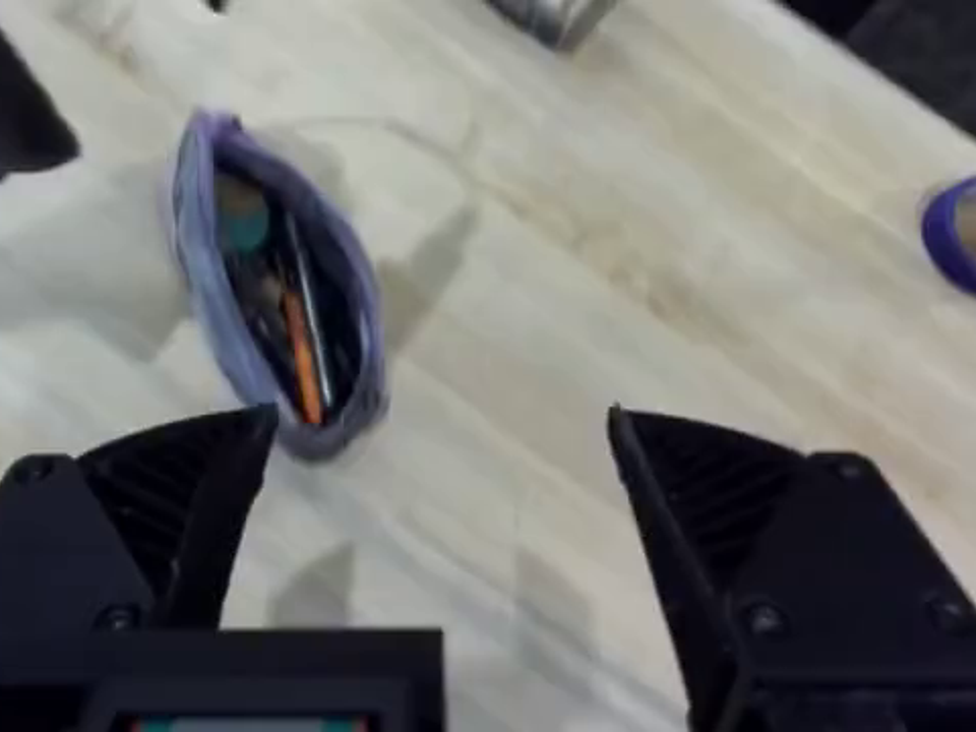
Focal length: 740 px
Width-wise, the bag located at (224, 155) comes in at 10.0 cm.
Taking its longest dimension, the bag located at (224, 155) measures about 21.3 cm.
